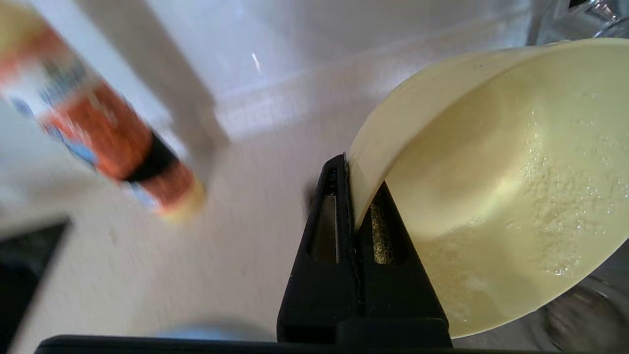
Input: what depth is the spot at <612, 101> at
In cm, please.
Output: 11.9cm
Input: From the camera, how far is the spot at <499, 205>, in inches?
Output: 6.5in
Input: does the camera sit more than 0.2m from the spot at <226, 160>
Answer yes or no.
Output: yes
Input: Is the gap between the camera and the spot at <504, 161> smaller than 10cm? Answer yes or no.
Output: no
